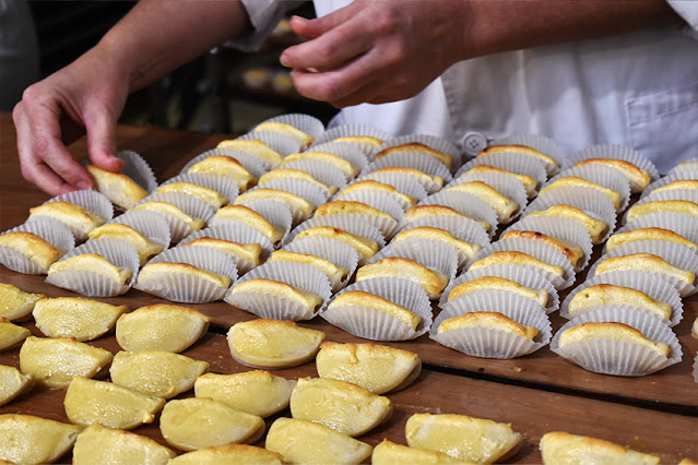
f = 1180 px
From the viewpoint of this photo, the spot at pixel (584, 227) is 92 centimetres away.
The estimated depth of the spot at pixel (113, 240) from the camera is 94 centimetres.
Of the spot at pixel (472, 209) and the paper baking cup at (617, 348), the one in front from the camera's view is the paper baking cup at (617, 348).
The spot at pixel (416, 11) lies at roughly 97 centimetres from the camera.
